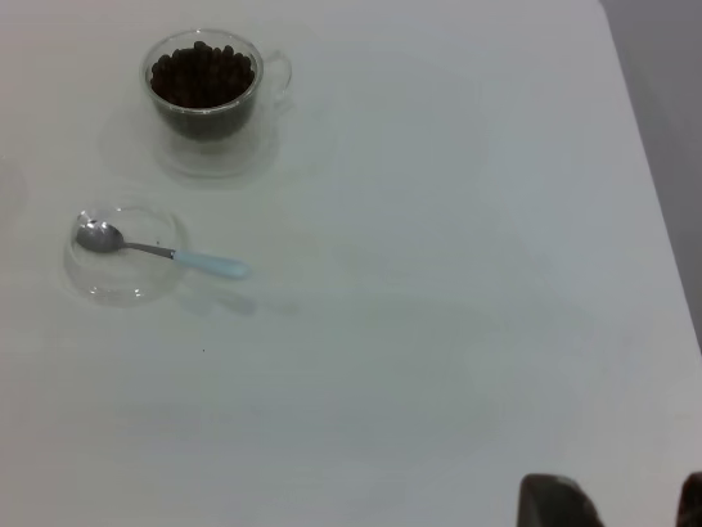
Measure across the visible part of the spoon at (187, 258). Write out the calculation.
Physical size ~ 12.8 cm
Endpoints: (78, 231), (249, 274)
Size in pixels = sqrt((249 - 78)**2 + (274 - 231)**2) = 176 px
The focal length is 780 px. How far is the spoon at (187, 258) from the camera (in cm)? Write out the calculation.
Depth = focal length * physical size / size in pixels = 780 * 12.8 / 176 = 56.7 cm
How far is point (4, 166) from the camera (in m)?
0.608
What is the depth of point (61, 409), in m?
0.502
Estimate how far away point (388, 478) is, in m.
0.482
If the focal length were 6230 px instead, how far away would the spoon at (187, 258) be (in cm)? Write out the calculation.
Depth = focal length * physical size / size in pixels = 6230 * 12.8 / 176 = 453.1 cm
